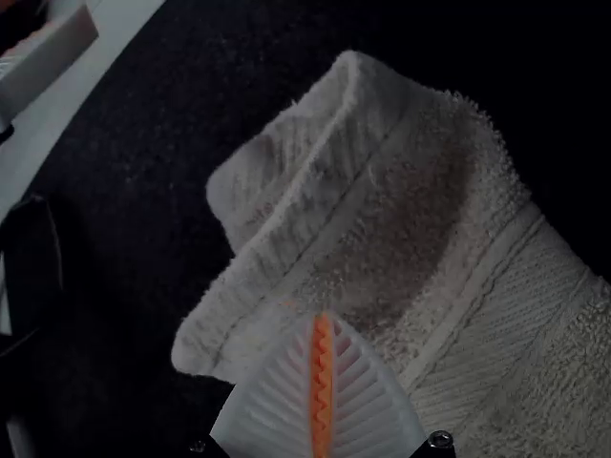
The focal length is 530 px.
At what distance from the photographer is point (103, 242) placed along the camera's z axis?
30.8 cm

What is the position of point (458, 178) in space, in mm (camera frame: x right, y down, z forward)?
(34, -14, 117)

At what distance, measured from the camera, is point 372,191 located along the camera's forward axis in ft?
0.380

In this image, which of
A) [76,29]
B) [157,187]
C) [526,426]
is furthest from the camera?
[157,187]

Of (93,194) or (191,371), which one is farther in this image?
(93,194)

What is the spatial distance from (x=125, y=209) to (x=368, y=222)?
0.724 ft

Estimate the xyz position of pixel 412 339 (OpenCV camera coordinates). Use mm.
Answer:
(24, 24, 125)

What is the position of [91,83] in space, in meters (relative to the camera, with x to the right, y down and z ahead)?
(-0.192, -0.135, 0.403)

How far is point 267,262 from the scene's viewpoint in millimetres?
123

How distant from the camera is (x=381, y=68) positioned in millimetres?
108

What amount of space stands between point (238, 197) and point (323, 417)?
63 millimetres

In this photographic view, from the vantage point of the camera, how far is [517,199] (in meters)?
0.112

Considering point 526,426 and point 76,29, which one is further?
point 76,29

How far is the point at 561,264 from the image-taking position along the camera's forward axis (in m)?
0.106

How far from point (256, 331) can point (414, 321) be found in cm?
4.1

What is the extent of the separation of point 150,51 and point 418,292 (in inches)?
11.57

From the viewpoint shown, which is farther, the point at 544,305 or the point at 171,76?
the point at 171,76

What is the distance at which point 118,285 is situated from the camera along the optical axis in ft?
0.940

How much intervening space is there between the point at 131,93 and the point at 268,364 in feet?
0.924

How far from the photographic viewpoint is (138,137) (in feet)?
1.028

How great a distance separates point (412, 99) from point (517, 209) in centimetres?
3.4

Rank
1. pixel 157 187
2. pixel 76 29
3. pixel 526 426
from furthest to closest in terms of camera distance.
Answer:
pixel 157 187 → pixel 76 29 → pixel 526 426

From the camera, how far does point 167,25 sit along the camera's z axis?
1.100 feet
